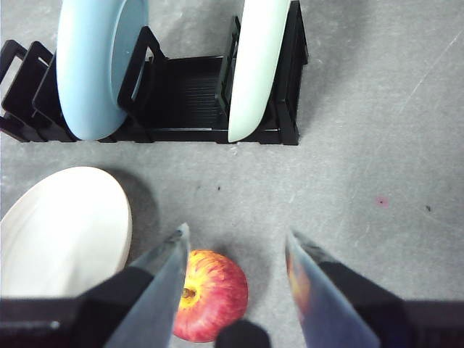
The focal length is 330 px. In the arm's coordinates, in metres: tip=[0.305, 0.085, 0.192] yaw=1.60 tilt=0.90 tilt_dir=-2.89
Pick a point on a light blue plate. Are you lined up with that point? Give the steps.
Light blue plate: at (97, 65)
Going straight down, the gripper lands at: (291, 298)
Error right in the image: about -0.132 m
Error up in the image: about 0.169 m
Image right, in the arm's axes = (cos(yaw), sin(yaw)) = (cos(1.60), sin(1.60)) = (-0.029, 1.000)
Image up, in the arm's axes = (-sin(yaw), cos(yaw)) = (-1.000, -0.029)
Move = error right * image right + error up * image up = -0.132 * (-0.029, 1.000) + 0.169 * (-1.000, -0.029) = (-0.165, -0.137) m
Target = tip + move = (0.305, 0.085) + (-0.165, -0.137) = (0.140, -0.052) m
Distance to move = sqrt((-0.165)^2 + (-0.137)^2) = 0.214 m
Lined up (within 0.02 m)? 0.214 >= 0.02, so no
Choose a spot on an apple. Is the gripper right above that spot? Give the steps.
Apple: at (214, 294)
Going straight down, the gripper lands at: (291, 298)
Error right in the image: about -0.049 m
Error up in the image: about -0.004 m
Image right, in the arm's axes = (cos(yaw), sin(yaw)) = (cos(1.60), sin(1.60)) = (-0.029, 1.000)
Image up, in the arm's axes = (-sin(yaw), cos(yaw)) = (-1.000, -0.029)
Move = error right * image right + error up * image up = -0.049 * (-0.029, 1.000) + (-0.004) * (-1.000, -0.029) = (0.005, -0.049) m
Target = tip + move = (0.305, 0.085) + (0.005, -0.049) = (0.310, 0.036) m
Distance to move = sqrt(0.005^2 + (-0.049)^2) = 0.049 m
Lined up (within 0.02 m)? 0.049 >= 0.02, so no
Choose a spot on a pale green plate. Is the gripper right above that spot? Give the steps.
Pale green plate: at (257, 65)
Going straight down, the gripper lands at: (291, 298)
Error right in the image: about 0.005 m, ignoring height (the point only appears left of the landing spot because of the viewpoint)
Error up in the image: about 0.125 m
Image right, in the arm's axes = (cos(yaw), sin(yaw)) = (cos(1.60), sin(1.60)) = (-0.029, 1.000)
Image up, in the arm's axes = (-sin(yaw), cos(yaw)) = (-1.000, -0.029)
Move = error right * image right + error up * image up = 0.005 * (-0.029, 1.000) + 0.125 * (-1.000, -0.029) = (-0.125, 0.001) m
Target = tip + move = (0.305, 0.085) + (-0.125, 0.001) = (0.180, 0.086) m
Distance to move = sqrt((-0.125)^2 + 0.001^2) = 0.125 m
Lined up (within 0.02 m)? 0.125 >= 0.02, so no
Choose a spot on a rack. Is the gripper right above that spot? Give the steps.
Rack: at (185, 93)
Going straight down, the gripper lands at: (291, 298)
Error right in the image: about -0.114 m
Error up in the image: about 0.243 m
Image right, in the arm's axes = (cos(yaw), sin(yaw)) = (cos(1.60), sin(1.60)) = (-0.029, 1.000)
Image up, in the arm's axes = (-sin(yaw), cos(yaw)) = (-1.000, -0.029)
Move = error right * image right + error up * image up = -0.114 * (-0.029, 1.000) + 0.243 * (-1.000, -0.029) = (-0.240, -0.121) m
Target = tip + move = (0.305, 0.085) + (-0.240, -0.121) = (0.065, -0.036) m
Distance to move = sqrt((-0.240)^2 + (-0.121)^2) = 0.269 m
Lined up (within 0.02 m)? 0.269 >= 0.02, so no
